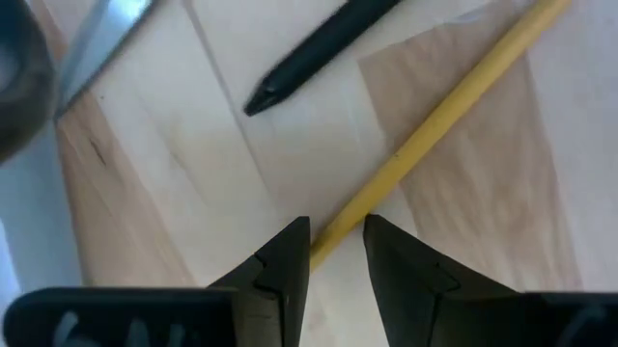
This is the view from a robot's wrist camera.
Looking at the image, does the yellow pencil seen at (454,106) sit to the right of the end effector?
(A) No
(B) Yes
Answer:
B
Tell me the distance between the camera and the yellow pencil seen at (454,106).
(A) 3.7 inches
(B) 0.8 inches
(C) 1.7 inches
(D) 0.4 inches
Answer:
A
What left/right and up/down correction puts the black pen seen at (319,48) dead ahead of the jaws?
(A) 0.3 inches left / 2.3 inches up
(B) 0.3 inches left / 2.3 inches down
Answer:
A
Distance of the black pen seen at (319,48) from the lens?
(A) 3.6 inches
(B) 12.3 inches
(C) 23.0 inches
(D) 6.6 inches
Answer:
A
